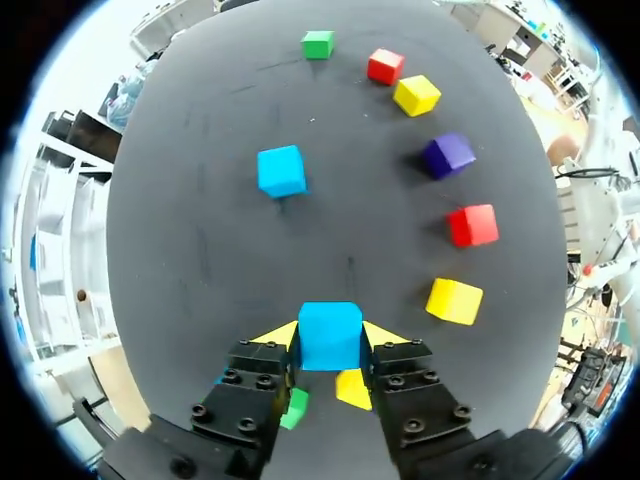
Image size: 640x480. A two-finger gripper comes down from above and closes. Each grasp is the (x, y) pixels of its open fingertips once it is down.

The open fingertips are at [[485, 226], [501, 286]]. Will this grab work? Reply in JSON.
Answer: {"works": false, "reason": "finger_hits_object"}

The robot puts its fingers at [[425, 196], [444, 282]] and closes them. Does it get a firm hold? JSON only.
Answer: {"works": false, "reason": "misses"}

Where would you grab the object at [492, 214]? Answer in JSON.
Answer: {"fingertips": [[461, 200], [468, 256]]}

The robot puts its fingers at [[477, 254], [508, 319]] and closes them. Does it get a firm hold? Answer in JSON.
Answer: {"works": false, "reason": "misses"}

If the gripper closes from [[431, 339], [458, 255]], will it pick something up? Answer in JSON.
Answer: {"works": true}

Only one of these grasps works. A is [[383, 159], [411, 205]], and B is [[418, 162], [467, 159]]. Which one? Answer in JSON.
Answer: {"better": "B", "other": "misses"}

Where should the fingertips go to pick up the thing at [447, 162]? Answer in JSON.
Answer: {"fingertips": [[428, 141], [454, 182]]}

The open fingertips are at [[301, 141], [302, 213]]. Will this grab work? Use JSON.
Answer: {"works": true}

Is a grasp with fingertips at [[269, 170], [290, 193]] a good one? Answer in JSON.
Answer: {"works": false, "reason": "too_narrow"}

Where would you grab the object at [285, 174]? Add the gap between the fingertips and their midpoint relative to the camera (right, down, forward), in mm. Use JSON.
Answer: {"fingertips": [[255, 182], [317, 172]], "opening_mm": 54, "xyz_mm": [-36, -56, 165]}

